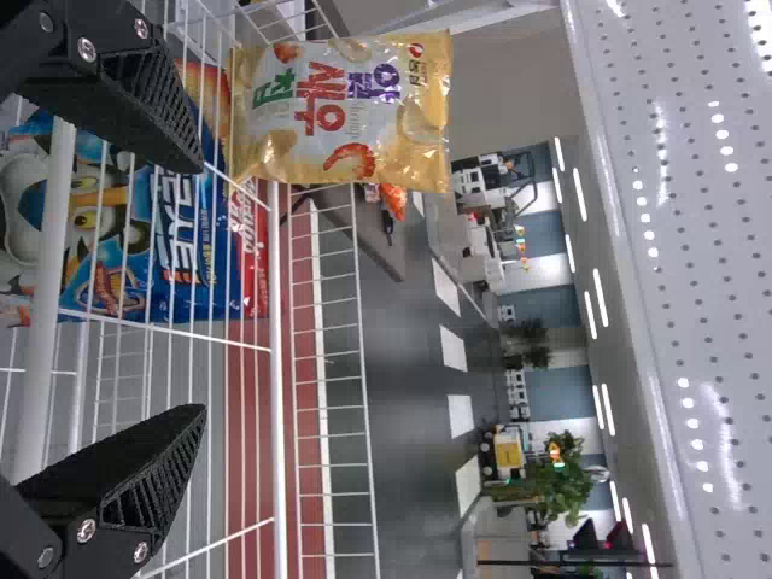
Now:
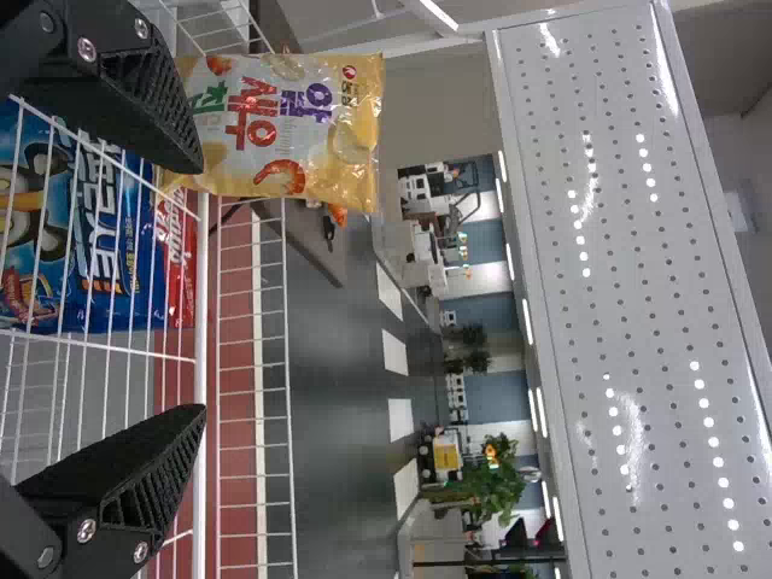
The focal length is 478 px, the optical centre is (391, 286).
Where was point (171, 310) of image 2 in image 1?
[246, 300]
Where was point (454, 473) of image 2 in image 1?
[516, 471]
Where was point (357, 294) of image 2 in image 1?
[414, 290]
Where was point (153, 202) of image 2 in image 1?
[227, 193]
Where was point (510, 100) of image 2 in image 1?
[589, 67]
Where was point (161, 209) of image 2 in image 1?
[234, 200]
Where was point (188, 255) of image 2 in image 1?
[261, 245]
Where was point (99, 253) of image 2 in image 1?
[178, 245]
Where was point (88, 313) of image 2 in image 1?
[172, 303]
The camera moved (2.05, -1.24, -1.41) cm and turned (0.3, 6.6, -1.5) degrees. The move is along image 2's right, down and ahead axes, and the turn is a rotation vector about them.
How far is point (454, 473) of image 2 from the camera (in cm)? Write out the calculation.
Same point in image 1: (516, 471)
Lens distortion: small
Without the rotation = (516, 471) rotated by (-0.3, -6.6, 1.5) degrees = (454, 472)
Parallax in y = 472 - 473 = -1 px, too small to triangulate
Depth ~ 705.9 cm
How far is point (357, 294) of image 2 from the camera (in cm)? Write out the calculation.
Same point in image 1: (414, 290)
Lens distortion: small
Without the rotation = (414, 290) rotated by (-0.3, -6.6, 1.5) degrees = (359, 292)
Parallax in x = 359 - 357 = 2 px, too small to triangulate
Depth ~ 506.1 cm
